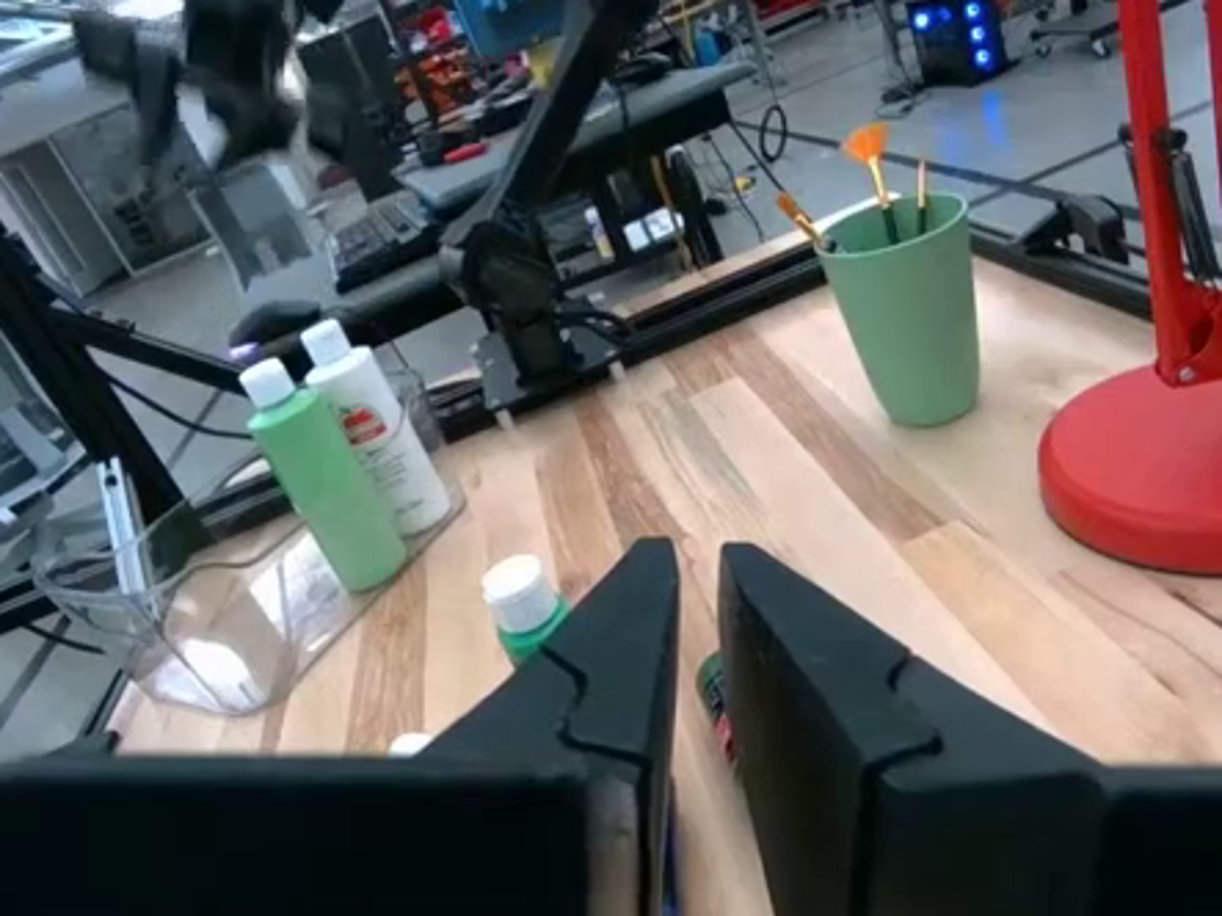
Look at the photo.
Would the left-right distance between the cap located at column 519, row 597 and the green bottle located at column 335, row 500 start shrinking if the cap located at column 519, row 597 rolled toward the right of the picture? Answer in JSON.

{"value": "no"}

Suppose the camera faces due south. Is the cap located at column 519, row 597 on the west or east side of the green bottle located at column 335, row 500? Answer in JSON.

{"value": "west"}

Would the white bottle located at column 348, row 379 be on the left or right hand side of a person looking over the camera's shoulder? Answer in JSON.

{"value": "left"}

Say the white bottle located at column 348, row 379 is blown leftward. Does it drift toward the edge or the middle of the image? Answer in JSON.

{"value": "the edge"}

